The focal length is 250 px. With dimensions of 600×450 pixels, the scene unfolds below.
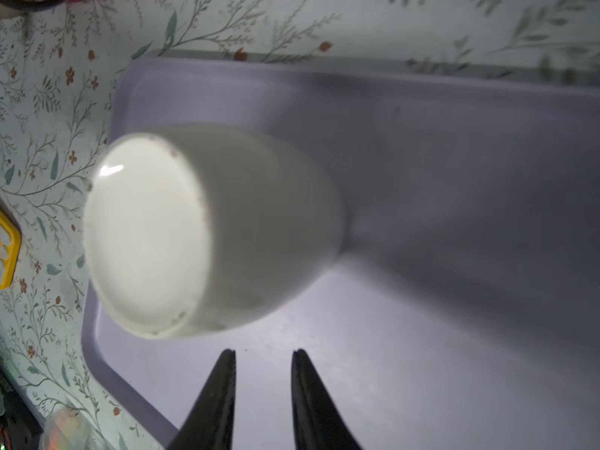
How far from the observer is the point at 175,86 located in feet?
0.592

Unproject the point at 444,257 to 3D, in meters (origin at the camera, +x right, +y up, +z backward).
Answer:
(0.069, -0.015, -0.134)

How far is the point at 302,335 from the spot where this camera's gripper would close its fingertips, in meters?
0.068

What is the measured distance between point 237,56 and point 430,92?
0.122 meters

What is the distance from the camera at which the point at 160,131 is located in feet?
0.200

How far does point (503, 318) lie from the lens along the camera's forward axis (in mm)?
129

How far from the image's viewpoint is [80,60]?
221 millimetres

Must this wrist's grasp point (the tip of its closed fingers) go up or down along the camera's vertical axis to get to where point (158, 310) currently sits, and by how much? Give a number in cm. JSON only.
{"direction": "up", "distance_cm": 2.7}

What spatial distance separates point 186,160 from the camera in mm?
57

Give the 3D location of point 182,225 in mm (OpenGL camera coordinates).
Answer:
(-30, 0, -59)

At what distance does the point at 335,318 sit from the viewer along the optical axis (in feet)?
0.498

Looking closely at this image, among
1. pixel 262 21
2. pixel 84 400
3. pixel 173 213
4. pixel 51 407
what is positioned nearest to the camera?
pixel 173 213

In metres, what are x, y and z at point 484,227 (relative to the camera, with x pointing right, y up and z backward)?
(0.083, -0.001, -0.129)

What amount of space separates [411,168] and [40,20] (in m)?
0.410

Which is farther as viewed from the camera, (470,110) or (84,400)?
(84,400)

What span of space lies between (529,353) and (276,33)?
205 millimetres

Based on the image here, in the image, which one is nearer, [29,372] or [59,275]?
[59,275]

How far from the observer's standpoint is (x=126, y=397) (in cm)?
20.5

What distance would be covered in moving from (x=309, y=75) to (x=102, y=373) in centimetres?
29.3

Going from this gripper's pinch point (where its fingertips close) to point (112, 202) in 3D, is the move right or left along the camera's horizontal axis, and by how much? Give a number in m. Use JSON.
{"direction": "left", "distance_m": 0.039}

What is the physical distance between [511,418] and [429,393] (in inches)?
1.21

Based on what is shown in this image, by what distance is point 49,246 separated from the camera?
0.252 metres

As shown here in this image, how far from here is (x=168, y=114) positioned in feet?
0.603

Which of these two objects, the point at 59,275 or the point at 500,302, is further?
the point at 59,275

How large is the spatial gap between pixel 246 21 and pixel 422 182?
0.148 meters

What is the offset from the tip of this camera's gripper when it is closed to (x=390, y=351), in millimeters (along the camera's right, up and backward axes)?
(61, -14, -50)

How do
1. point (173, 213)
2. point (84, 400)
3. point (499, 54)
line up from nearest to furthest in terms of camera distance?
point (173, 213) → point (499, 54) → point (84, 400)
